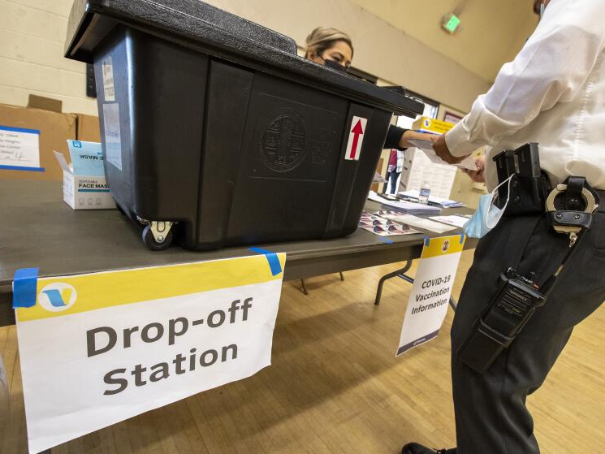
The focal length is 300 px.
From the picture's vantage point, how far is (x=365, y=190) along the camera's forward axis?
72 cm

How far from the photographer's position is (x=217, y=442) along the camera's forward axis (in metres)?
0.93

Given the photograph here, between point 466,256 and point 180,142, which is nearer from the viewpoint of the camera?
point 180,142

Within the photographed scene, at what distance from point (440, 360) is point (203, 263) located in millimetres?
1450

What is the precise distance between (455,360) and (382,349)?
0.83 metres

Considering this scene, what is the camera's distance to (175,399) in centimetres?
53

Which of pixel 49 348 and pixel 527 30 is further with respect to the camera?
pixel 527 30

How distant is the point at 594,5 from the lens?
0.51 metres

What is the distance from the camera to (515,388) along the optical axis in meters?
0.63

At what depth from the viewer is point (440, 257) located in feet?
3.17

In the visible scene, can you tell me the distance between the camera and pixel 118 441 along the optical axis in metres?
0.89

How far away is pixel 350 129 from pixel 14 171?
70.6 inches

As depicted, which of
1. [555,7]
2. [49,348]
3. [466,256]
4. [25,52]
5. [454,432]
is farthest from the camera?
[466,256]

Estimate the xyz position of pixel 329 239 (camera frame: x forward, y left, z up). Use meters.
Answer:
(0.72, -0.06, -0.03)

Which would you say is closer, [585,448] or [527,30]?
[585,448]

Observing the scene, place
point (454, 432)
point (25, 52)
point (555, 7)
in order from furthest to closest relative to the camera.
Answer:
point (25, 52), point (454, 432), point (555, 7)

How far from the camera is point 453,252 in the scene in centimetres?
102

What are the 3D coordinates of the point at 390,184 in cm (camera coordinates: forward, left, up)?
(200, -59, 28)

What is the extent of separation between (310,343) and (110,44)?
136 cm

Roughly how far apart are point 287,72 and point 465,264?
10.7 feet

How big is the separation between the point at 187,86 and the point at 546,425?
66.0 inches

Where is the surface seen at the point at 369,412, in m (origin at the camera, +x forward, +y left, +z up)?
(1.11, -0.25, -0.69)

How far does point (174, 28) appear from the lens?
1.25 ft
